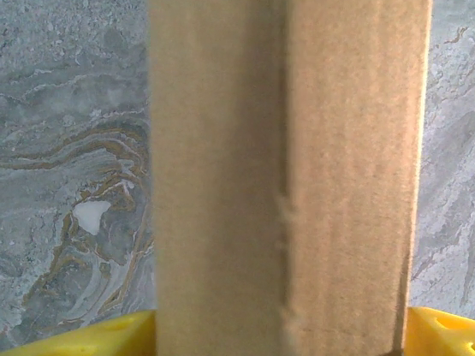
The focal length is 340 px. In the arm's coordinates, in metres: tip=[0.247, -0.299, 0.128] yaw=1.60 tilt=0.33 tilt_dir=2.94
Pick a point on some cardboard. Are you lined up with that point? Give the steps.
Cardboard: at (255, 170)
Where the gripper would land: (282, 327)
Offset right in the image ≈ -0.007 m
Offset up in the image ≈ 0.044 m
Image right, in the arm's axes = (cos(yaw), sin(yaw)) = (cos(1.60), sin(1.60)) = (-0.029, 1.000)
Image up, in the arm's axes = (-sin(yaw), cos(yaw)) = (-1.000, -0.029)
Move = offset right * image right + offset up * image up = -0.007 * (-0.029, 1.000) + 0.044 * (-1.000, -0.029) = (-0.044, -0.008) m
Goal = tip + move = (0.247, -0.299) + (-0.044, -0.008) = (0.203, -0.307) m
Distance to move = sqrt((-0.044)^2 + (-0.008)^2) = 0.045 m
Lined up (within 0.02 m)? 0.045 >= 0.02, so no
